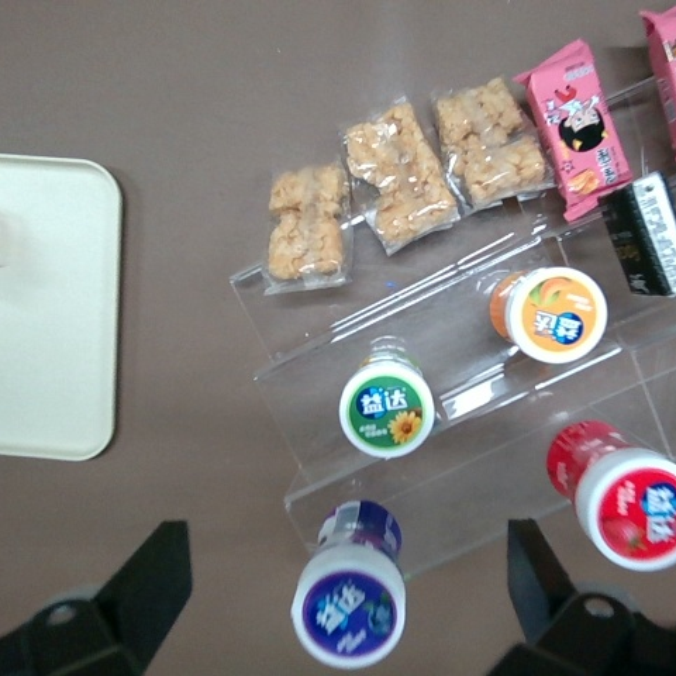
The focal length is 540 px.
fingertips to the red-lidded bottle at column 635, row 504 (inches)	6.2
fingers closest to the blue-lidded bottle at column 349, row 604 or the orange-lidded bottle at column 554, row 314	blue-lidded bottle
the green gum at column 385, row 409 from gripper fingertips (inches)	6.2
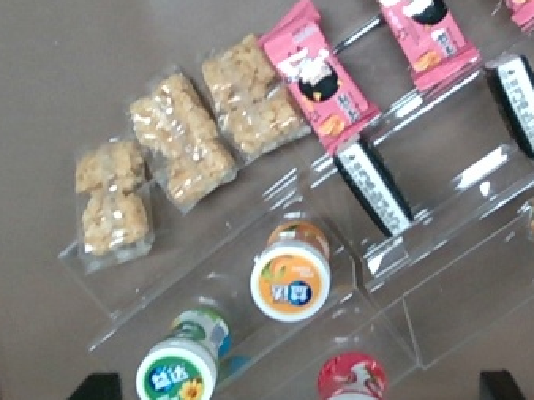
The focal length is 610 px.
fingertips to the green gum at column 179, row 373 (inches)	12.3
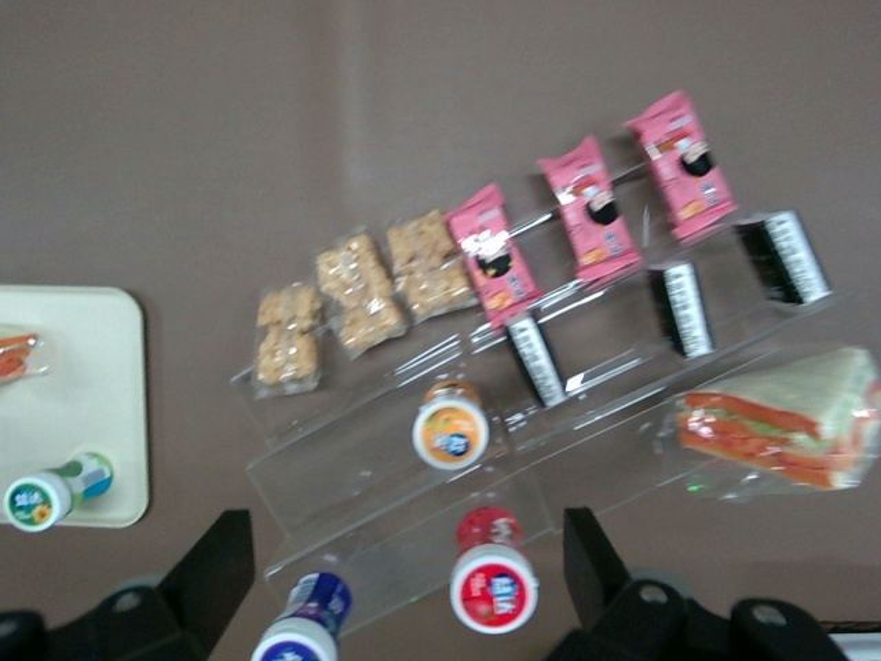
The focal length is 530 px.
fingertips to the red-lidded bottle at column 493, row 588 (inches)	8.8
